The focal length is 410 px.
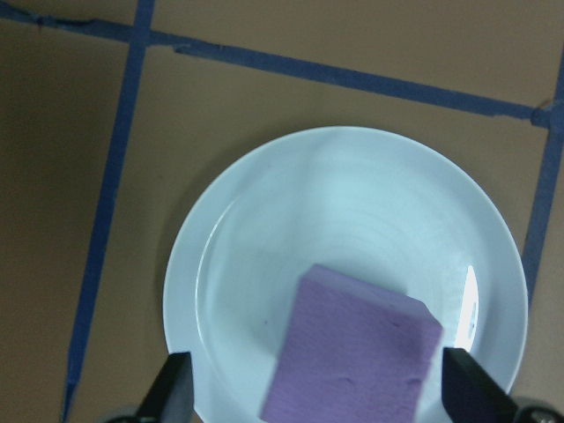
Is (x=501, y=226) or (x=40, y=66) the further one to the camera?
(x=40, y=66)

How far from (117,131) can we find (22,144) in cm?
5.8

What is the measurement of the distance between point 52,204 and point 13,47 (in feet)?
0.314

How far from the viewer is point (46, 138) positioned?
238 millimetres

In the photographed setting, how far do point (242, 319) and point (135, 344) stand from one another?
0.214ft

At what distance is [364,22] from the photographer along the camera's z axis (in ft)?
0.754

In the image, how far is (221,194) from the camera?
22.4cm

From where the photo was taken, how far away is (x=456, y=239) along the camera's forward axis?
0.224 meters

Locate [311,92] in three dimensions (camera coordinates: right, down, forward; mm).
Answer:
(15, -67, 231)

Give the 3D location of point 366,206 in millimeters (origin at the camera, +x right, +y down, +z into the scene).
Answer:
(45, -2, 227)

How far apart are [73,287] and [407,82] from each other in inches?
8.87

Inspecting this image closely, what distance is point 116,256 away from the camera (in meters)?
0.236

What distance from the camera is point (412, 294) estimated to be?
0.741 ft

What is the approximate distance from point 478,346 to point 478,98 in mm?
138

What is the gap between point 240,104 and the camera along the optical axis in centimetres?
23.3

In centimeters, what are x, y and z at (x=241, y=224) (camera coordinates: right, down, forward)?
(-2.5, 0.8, 22.8)

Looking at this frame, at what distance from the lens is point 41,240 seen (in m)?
0.238

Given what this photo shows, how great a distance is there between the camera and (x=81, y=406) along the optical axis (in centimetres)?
23.8

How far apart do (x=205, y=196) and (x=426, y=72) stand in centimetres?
14.1
